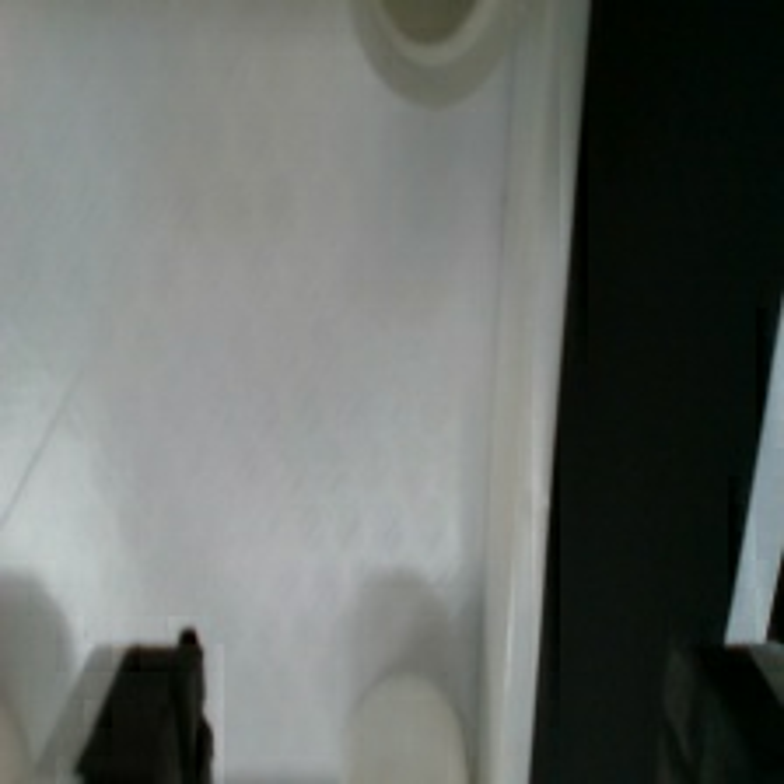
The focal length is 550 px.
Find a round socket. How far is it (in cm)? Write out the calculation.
Position in the image: (414, 684)
Opposite edges: (351, 728), (460, 728)
Size in the image = 460 − 351 = 109 px
Physical size ≈ 2.8 cm
Distance from the camera = focal length × physical size ÷ size in the image = 550 × 2.8 ÷ 109 = 14.1 cm
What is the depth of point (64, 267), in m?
0.123
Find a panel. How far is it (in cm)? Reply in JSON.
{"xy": [246, 351], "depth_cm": 12.7}
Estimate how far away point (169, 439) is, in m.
0.131
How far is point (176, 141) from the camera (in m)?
0.118
